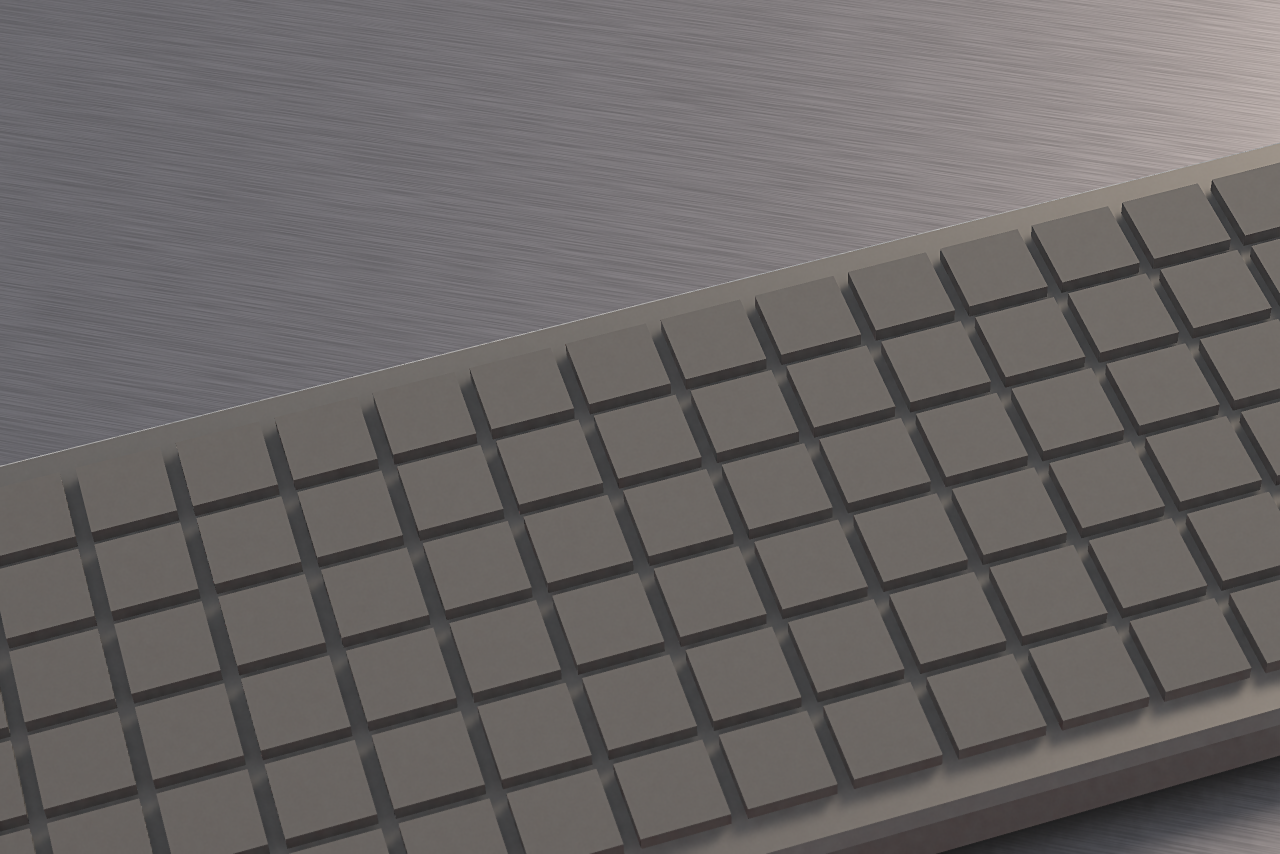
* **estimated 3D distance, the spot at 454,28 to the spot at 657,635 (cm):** 18.3
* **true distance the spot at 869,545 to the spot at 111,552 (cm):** 13.8
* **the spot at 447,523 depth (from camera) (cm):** 58.1
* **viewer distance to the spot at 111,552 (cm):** 58.0
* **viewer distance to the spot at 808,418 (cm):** 59.5
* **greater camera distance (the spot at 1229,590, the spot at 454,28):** spot at 454,28
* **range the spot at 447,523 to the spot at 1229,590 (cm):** 14.1
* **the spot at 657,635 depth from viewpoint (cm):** 56.3
